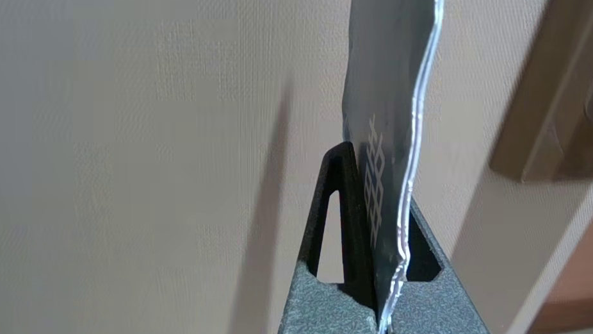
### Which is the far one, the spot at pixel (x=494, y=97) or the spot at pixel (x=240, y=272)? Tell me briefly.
That's the spot at pixel (x=240, y=272).

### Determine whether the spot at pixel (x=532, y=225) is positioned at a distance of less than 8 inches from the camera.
no

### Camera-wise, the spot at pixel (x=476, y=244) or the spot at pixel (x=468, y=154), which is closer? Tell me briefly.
The spot at pixel (x=468, y=154) is closest.

